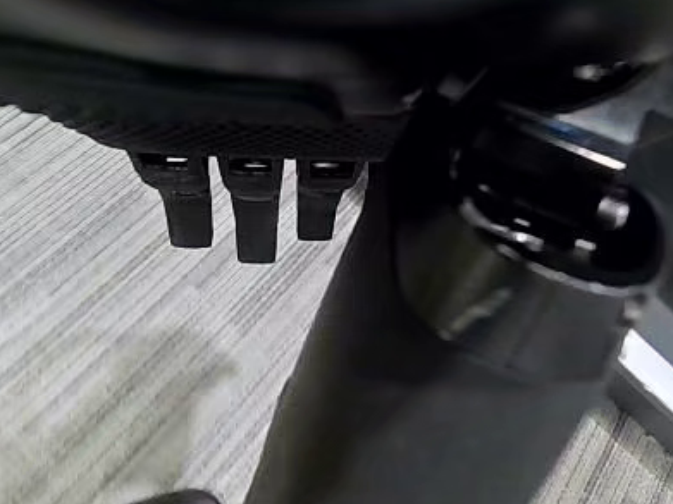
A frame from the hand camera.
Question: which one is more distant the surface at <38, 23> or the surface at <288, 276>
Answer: In terms of distance to the camera, between the surface at <38, 23> and the surface at <288, 276> the larger belongs to the surface at <288, 276>.

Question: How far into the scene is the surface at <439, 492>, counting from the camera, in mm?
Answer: The image puts the surface at <439, 492> at a depth of 70 mm.

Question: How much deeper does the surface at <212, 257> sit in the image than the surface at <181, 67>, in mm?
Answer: The camera's distance to the surface at <212, 257> is greater than its distance to the surface at <181, 67> by 582 mm.

